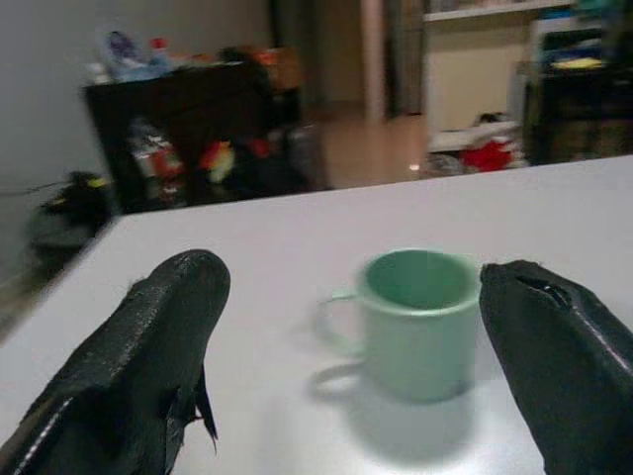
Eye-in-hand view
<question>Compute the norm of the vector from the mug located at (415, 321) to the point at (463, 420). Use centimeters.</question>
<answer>Roughly 6.7cm in a straight line.</answer>
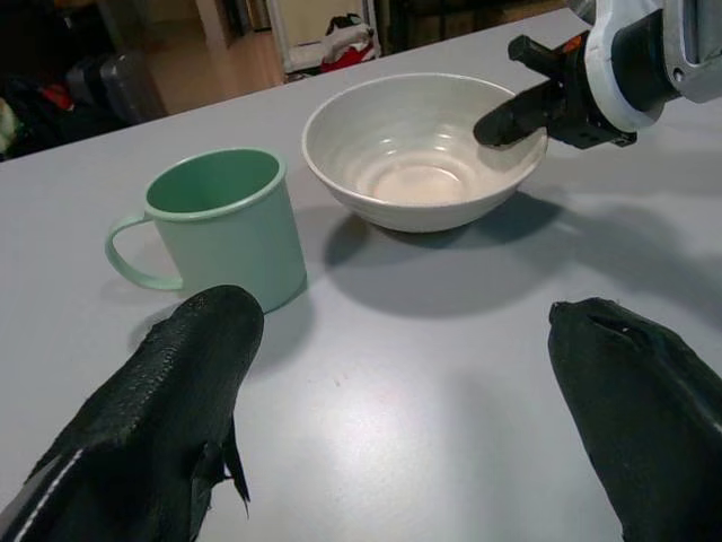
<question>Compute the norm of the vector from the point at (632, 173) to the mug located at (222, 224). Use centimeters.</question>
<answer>Roughly 31.9cm in a straight line.</answer>
